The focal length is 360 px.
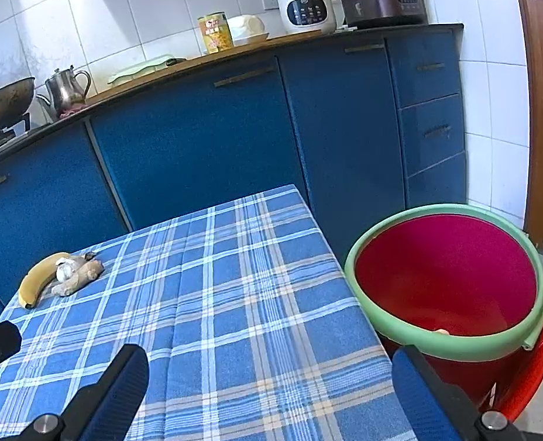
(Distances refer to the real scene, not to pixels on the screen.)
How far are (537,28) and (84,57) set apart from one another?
4.690 ft

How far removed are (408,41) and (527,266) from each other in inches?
35.73

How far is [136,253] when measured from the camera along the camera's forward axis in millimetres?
535

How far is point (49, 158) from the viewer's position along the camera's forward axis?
652 mm

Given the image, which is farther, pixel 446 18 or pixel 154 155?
pixel 446 18

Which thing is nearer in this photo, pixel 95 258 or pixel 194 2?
pixel 95 258

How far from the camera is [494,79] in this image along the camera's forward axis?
105.0cm

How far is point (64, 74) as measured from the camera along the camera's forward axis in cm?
92.2

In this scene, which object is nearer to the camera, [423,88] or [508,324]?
[508,324]

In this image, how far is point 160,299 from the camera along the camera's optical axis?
41.4 cm

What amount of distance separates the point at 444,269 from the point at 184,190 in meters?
0.585

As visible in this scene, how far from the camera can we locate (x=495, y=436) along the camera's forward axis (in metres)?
0.061

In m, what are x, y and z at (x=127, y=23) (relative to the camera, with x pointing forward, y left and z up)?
(1.054, 0.498, 0.701)

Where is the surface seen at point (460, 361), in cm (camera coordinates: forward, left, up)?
(27.9, -17.5, -12.6)

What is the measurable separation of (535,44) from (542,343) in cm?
94.9

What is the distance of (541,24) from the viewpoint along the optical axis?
2.298ft

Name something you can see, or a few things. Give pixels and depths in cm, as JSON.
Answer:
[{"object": "yellow banana", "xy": [38, 279], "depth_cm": 51.4}, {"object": "blue plaid tablecloth", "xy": [230, 333], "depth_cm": 33.3}]

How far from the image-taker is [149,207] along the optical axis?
0.791m
